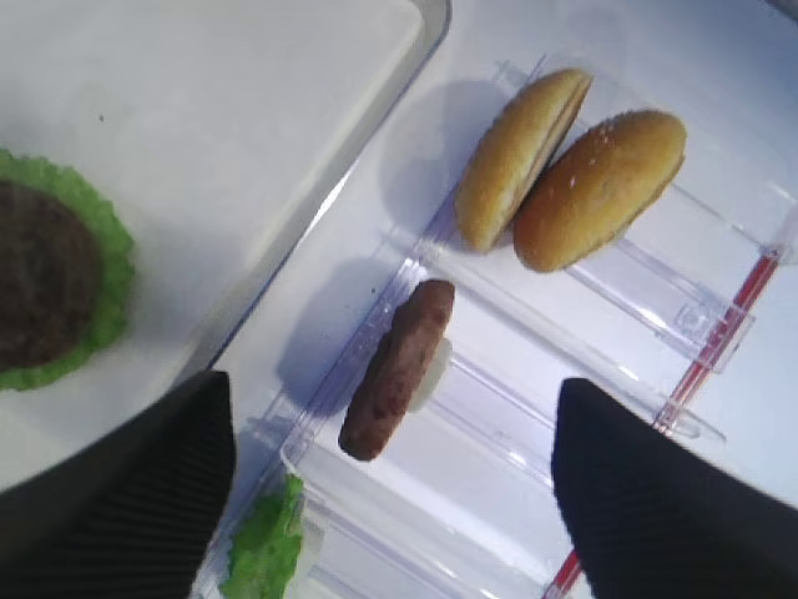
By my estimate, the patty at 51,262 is 11.1 inches from the camera.
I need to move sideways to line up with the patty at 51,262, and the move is 6.3 inches to the left.
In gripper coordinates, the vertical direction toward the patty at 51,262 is down.
